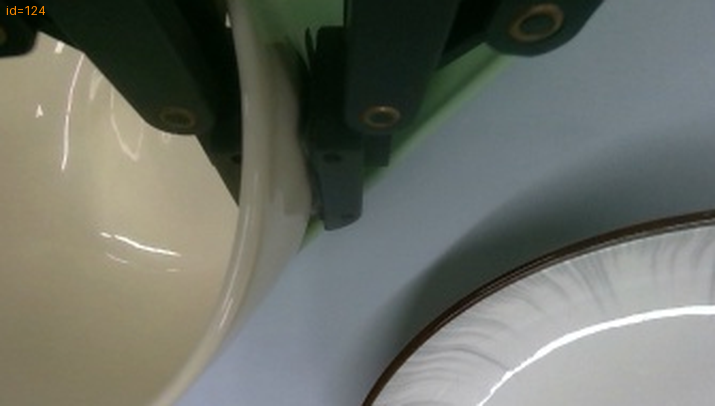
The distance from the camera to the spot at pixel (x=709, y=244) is 8.5 centimeters.
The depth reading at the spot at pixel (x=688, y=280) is 9.6 centimeters.
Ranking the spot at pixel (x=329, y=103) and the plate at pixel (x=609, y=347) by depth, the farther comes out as the plate at pixel (x=609, y=347).
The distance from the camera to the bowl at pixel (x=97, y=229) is 12.7 centimeters.
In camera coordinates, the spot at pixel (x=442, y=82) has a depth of 11.3 centimeters.
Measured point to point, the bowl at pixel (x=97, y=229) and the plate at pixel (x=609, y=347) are 13.6 centimeters apart.
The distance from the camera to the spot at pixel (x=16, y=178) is 11.5 centimeters.
